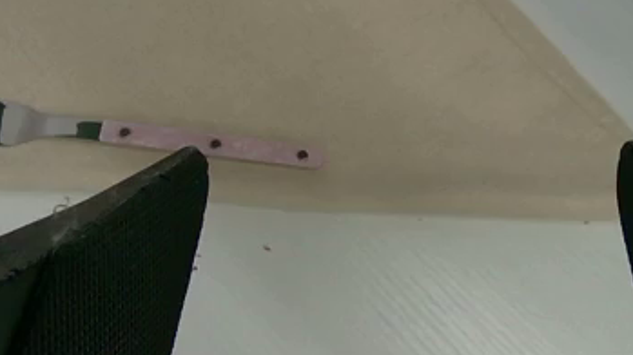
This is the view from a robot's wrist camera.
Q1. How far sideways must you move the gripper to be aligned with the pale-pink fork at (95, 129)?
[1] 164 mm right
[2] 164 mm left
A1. 2

